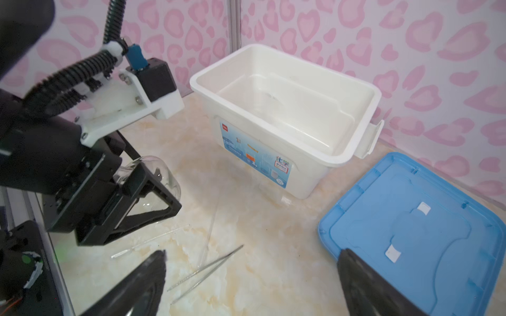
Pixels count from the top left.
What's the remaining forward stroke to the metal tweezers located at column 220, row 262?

Around 14.7 cm to go.

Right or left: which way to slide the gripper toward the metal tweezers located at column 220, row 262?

Left!

